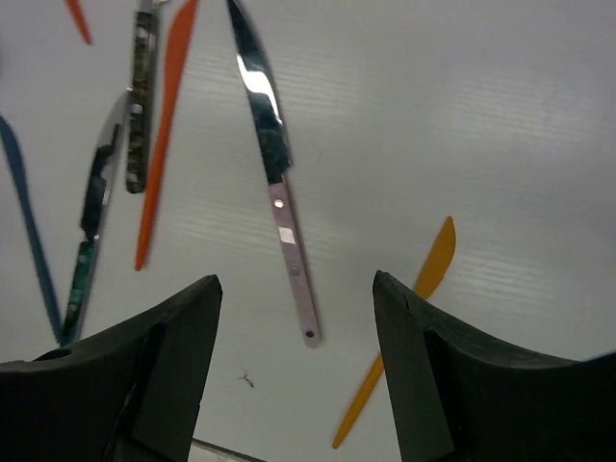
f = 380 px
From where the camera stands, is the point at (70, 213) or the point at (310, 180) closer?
Of the point at (70, 213) and the point at (310, 180), the lower depth value goes to the point at (310, 180).

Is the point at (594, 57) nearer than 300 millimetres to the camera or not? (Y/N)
Y

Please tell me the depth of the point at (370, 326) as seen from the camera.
The distance between the lens and the point at (370, 326) is 252 millimetres.

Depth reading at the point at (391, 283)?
From the lens, the point at (391, 283) is about 129 millimetres away.

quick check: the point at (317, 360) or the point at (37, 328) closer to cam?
The nearer to the camera, of the point at (317, 360) and the point at (37, 328), is the point at (317, 360).

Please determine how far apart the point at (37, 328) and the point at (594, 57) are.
A straight line from the point at (37, 328) to the point at (594, 57) would be 429 millimetres long.

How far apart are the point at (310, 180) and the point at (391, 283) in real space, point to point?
A string stretched from the point at (310, 180) to the point at (391, 283) would measure 121 millimetres.

